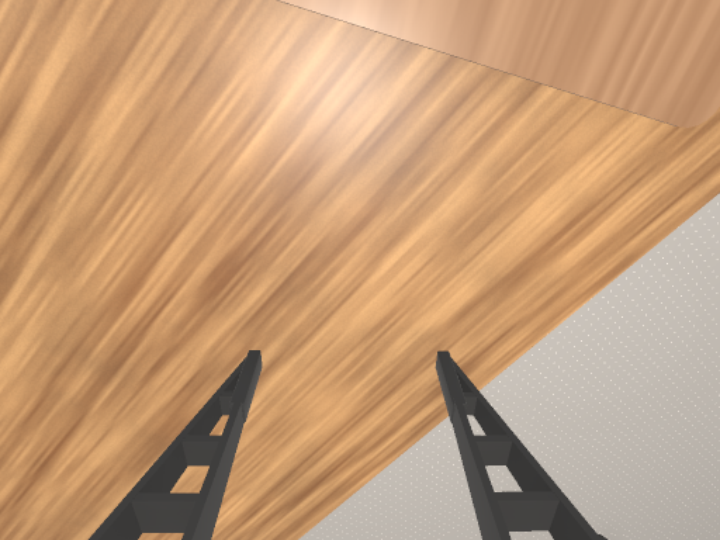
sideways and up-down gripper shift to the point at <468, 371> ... Right 2.4 inches, down 1.1 inches
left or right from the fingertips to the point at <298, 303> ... Left
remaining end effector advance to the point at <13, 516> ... 0.3 inches
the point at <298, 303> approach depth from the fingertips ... 0.8 inches
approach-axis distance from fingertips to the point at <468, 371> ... 1.0 inches
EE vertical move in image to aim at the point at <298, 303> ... Up
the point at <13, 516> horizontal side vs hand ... Left
